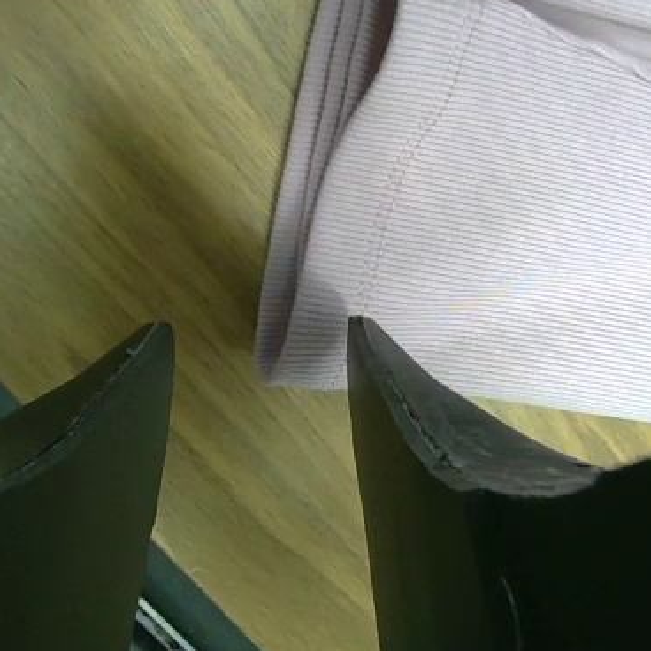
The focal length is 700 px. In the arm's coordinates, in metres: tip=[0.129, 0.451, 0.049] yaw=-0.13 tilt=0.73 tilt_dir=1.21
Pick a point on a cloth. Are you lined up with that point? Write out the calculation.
Cloth: at (565, 168)
Spot straight below the gripper: (244, 311)
Offset right in the image ≈ 0.077 m
Offset up in the image ≈ 0.032 m
Image right, in the arm's axes = (cos(yaw), sin(yaw)) = (cos(-0.13), sin(-0.13)) = (0.992, -0.130)
Image up, in the arm's axes = (-sin(yaw), cos(yaw)) = (0.130, 0.992)
Move = offset right × image right + offset up × image up = 0.077 × (0.992, -0.130) + 0.032 × (0.130, 0.992) = (0.081, 0.022) m
Goal = tip + move = (0.129, 0.451) + (0.081, 0.022) = (0.210, 0.473) m
Distance to move = √(0.081² + 0.022²) = 0.084 m
Lined up (within 0.02 m)? 0.084 ≥ 0.02, so no
